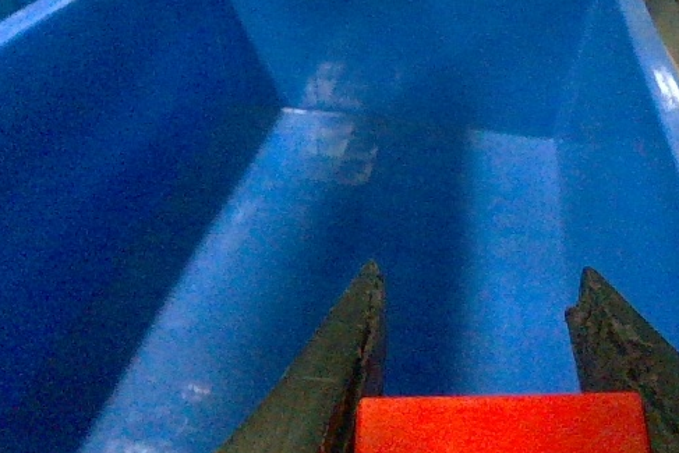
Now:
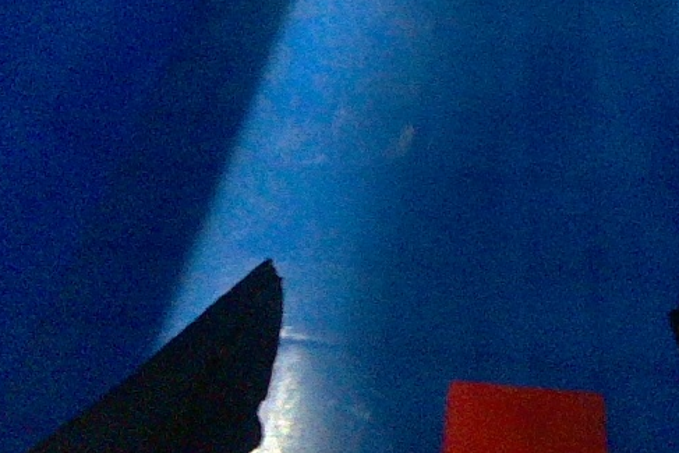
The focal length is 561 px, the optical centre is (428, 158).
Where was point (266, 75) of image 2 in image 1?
[255, 156]
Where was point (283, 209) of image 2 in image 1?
[256, 214]
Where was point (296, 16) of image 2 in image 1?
[275, 131]
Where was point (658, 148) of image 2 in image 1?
[440, 210]
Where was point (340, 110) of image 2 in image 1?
[292, 176]
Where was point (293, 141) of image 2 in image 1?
[265, 186]
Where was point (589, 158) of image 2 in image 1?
[407, 210]
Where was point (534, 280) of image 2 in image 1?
[371, 254]
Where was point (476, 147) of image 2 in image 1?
[356, 200]
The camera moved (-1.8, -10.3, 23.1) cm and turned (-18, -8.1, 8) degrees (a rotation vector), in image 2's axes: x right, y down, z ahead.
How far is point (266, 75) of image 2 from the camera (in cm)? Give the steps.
In image 1: (255, 156)
Lens distortion: small
With the camera's turn undone = (255, 156) rotated by (18, 8.1, -8) degrees = (322, -3)
Parallax in y = -3 - 75 = -78 px
Pixels from centre = -3 - 158 = -161 px
Depth = (focal length × move down - pixels from centre × move ahead) / parallax = (561 × (-10.3) - (-161) × 23.1) / (-78) = (-5778.3 - (-3719.1)) / (-78) = -2059.2 / (-78) = 26.4 cm
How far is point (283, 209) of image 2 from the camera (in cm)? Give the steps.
In image 1: (256, 214)
Lens distortion: small
With the camera's turn undone = (256, 214) rotated by (18, 8.1, -8) degrees = (335, 55)
Parallax in y = 55 - 209 = -154 px
Pixels from centre = 55 - 158 = -103 px
Depth = (focal length × move down - pixels from centre × move ahead) / parallax = (561 × (-10.3) - (-103) × 23.1) / (-154) = (-5778.3 - (-2379.3)) / (-154) = -3399 / (-154) = 22.1 cm
